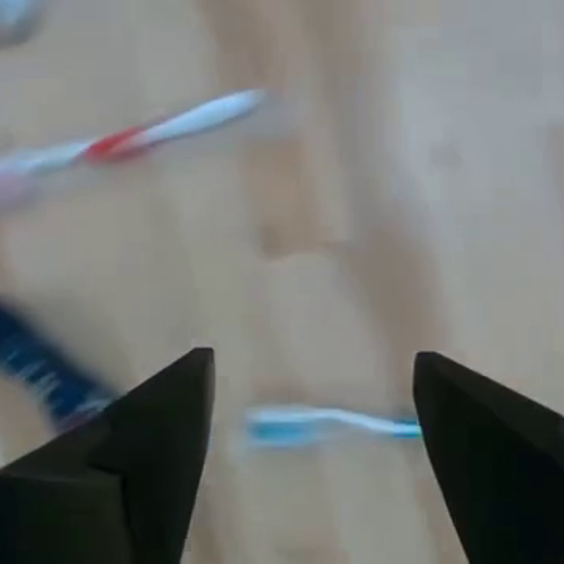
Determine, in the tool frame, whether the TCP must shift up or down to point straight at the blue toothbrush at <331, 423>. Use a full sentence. For pointing at the blue toothbrush at <331, 423>, the required vertical shift in the gripper frame is down.
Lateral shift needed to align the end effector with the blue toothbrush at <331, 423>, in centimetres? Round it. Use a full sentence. For the fingers to line up with the blue toothbrush at <331, 423>, the hand should shift 2cm right.
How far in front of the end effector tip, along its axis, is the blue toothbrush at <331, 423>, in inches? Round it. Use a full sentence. Only counting the approach direction, the blue toothbrush at <331, 423> is forward of the fingertip plane by 5in.
